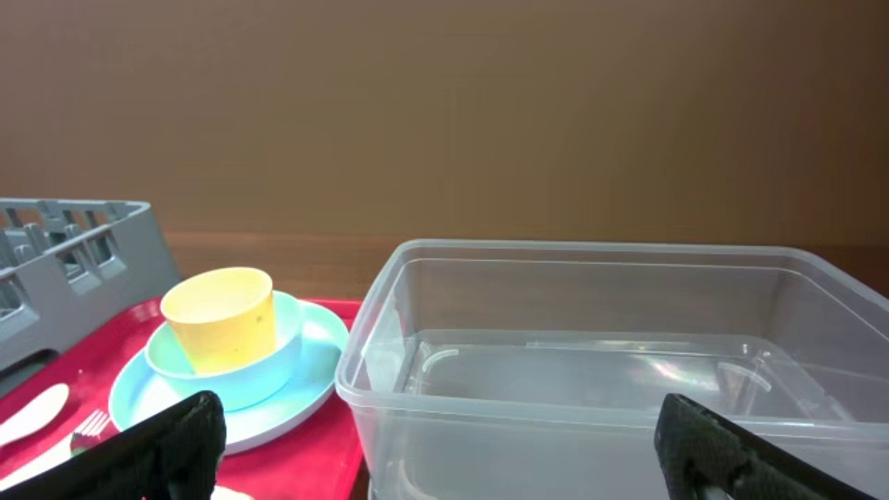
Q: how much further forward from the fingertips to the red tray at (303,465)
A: 14 centimetres.
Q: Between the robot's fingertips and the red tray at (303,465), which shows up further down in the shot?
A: The red tray at (303,465).
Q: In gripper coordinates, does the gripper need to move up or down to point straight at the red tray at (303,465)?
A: Down.
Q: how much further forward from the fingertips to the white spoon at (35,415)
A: 18 centimetres.
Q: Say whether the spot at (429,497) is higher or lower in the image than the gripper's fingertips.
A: Lower.
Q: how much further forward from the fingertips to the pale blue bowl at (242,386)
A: 18 centimetres.
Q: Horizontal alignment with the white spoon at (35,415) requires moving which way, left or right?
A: Left.
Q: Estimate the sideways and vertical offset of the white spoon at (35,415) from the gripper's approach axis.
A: Left 31 centimetres and down 19 centimetres.
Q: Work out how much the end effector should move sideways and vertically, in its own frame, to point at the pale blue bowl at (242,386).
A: Left 14 centimetres and down 15 centimetres.
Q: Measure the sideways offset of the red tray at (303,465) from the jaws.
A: Left 9 centimetres.
